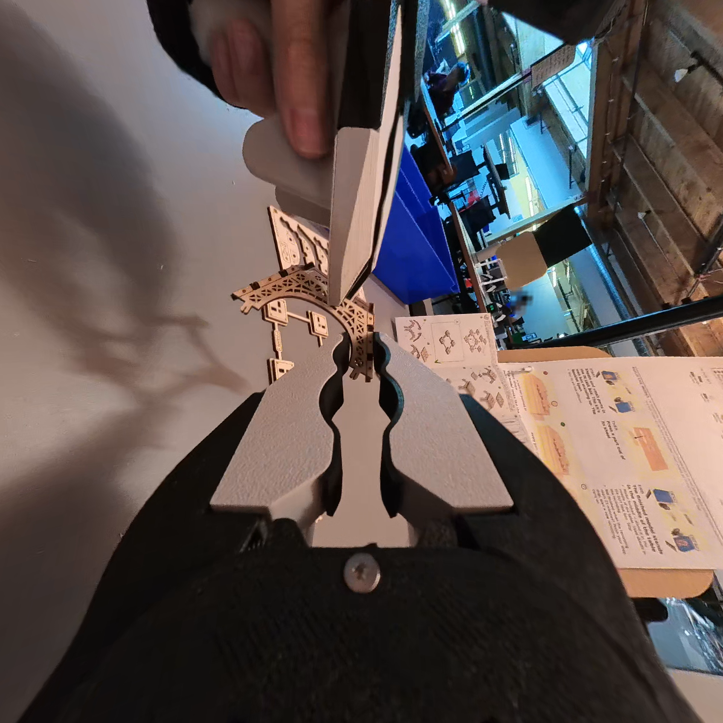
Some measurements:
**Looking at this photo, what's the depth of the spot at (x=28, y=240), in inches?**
Approximately 5 inches

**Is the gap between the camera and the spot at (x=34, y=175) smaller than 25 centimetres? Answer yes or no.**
Yes

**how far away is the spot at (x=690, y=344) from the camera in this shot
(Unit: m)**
Approximately 4.98 metres

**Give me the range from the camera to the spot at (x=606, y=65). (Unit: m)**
Approximately 4.27 metres

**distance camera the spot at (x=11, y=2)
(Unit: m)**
Approximately 0.16 metres

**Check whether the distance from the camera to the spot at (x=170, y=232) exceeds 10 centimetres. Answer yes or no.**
Yes

